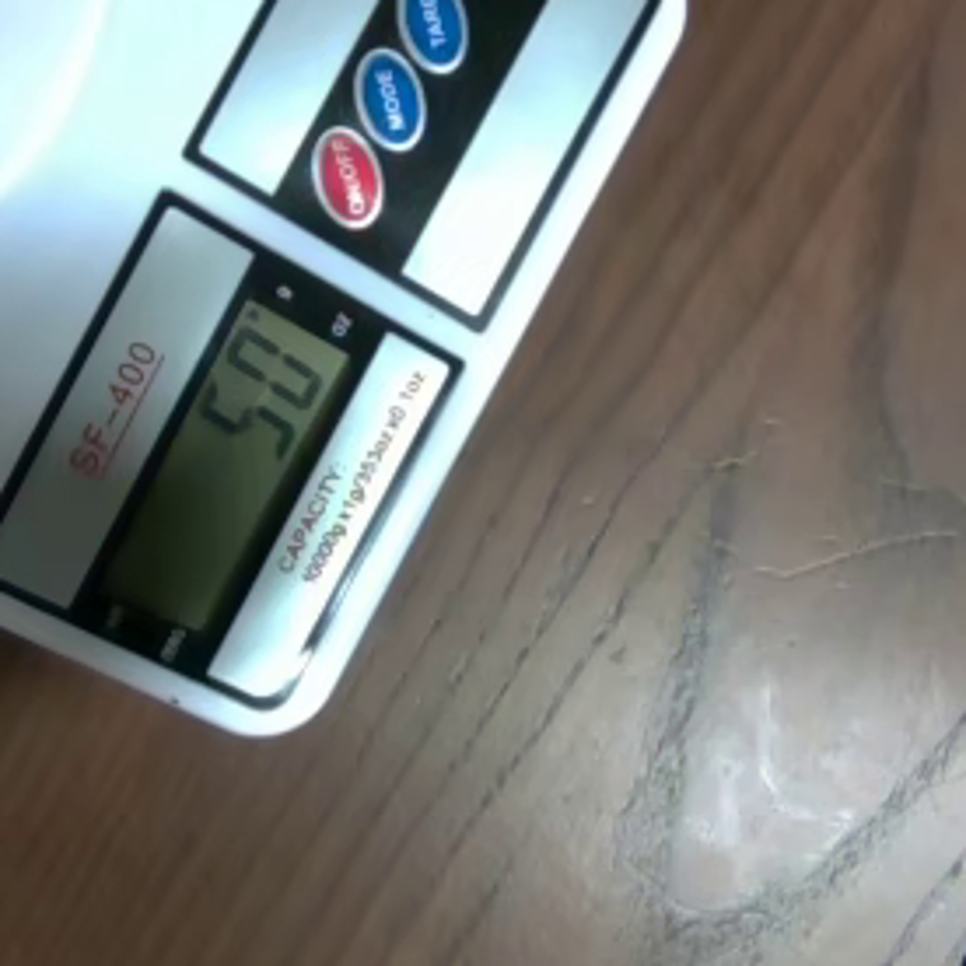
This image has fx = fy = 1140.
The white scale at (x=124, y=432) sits 0.18 meters from the camera.
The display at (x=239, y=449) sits 0.18 meters from the camera.
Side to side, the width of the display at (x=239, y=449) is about 0.02 meters.
